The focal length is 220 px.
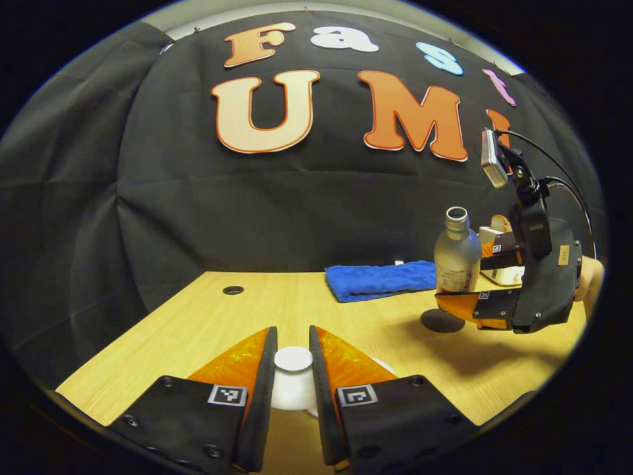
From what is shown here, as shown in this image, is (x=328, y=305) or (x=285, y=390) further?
(x=328, y=305)

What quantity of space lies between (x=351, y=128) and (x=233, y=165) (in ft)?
1.15

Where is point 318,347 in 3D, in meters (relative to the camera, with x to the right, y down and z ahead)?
(0.003, 0.073, 0.109)

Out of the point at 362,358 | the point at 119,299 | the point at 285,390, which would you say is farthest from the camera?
the point at 119,299

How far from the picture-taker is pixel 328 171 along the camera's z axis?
1.786 feet

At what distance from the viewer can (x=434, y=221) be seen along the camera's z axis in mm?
580

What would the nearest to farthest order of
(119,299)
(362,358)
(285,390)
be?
(285,390) → (362,358) → (119,299)

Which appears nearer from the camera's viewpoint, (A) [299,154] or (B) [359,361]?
(B) [359,361]

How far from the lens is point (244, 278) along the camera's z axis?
0.58 m

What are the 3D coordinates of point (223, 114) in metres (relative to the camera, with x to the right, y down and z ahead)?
(-0.259, -0.422, 0.484)

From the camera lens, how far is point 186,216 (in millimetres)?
537

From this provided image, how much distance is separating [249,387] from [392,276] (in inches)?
18.66

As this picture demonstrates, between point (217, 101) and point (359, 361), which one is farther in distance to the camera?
point (217, 101)

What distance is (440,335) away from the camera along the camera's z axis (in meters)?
0.28

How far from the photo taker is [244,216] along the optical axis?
56.8cm

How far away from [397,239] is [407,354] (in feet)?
1.37

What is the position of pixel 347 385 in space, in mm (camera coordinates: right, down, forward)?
(17, 75, 72)

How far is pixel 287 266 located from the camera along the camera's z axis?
24.49 inches

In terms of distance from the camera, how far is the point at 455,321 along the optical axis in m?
0.31

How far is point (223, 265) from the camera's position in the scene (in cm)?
60.3

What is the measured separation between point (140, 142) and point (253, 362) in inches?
28.84

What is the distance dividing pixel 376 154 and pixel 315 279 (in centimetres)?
43.3

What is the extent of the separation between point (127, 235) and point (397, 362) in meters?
0.77
